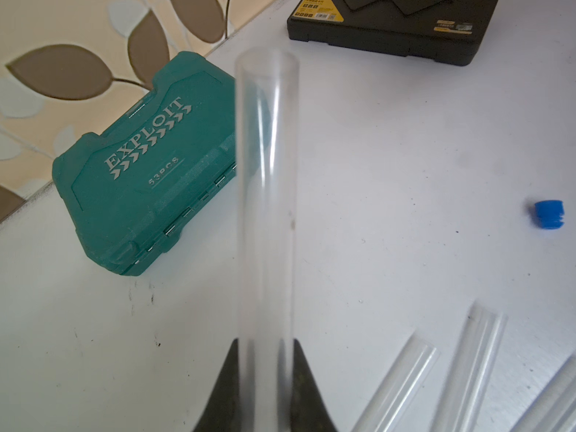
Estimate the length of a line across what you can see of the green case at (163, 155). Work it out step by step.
True size ≈ 22.2 cm
Edges: (77, 236), (234, 90)
Size in the image = √((234 − 77)² + (236 − 90)²) = 214 px
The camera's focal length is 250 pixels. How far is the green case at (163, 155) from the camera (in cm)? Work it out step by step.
Depth = focal length × true size / size in the image = 250 × 22.2 / 214 = 25.9 cm
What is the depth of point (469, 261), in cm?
20.9
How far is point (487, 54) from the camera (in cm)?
28.6
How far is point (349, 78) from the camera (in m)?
0.32
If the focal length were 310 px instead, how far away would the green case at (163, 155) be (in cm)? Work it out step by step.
Depth = focal length × true size / size in the image = 310 × 22.2 / 214 = 32.2 cm
